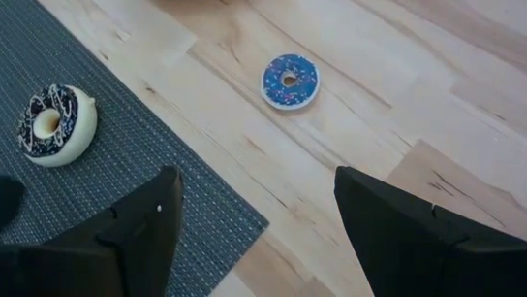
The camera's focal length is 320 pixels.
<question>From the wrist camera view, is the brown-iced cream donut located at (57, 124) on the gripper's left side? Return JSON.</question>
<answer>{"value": true}</answer>
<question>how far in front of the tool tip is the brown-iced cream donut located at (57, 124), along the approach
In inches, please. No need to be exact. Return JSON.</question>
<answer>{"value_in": 7}</answer>
